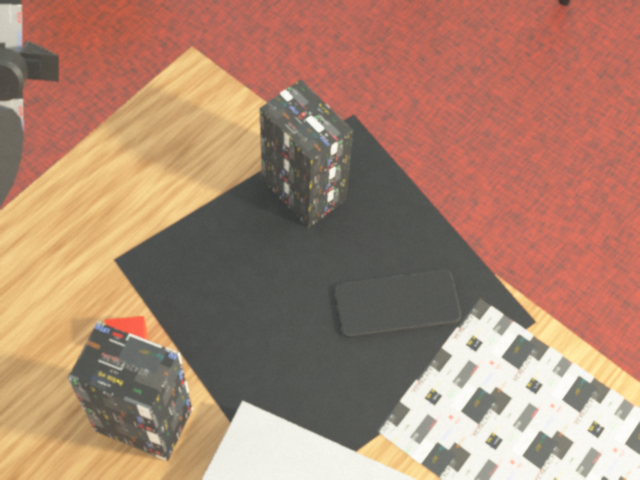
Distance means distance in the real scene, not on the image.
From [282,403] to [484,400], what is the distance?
0.764 ft

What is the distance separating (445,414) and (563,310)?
3.588ft

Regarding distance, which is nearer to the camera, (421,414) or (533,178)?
(421,414)

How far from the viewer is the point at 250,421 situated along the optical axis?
120.3 centimetres

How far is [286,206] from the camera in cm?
136.9

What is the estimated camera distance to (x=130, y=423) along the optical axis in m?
1.133

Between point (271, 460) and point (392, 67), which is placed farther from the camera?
point (392, 67)

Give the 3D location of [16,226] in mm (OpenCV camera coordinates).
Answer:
(-375, -17, 1347)

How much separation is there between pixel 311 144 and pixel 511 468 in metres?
0.427

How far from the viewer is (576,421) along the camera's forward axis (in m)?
1.251

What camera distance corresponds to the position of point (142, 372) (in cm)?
107.7

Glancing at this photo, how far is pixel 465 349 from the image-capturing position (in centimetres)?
128.8

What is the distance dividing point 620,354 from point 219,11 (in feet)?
3.997

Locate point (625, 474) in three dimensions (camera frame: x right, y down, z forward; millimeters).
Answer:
(343, 263, 1225)

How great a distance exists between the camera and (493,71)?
8.379ft

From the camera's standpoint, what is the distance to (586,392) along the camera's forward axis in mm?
1268

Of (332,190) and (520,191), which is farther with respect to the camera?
(520,191)

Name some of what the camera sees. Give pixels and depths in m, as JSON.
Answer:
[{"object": "box", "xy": [305, 152], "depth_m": 1.216}]
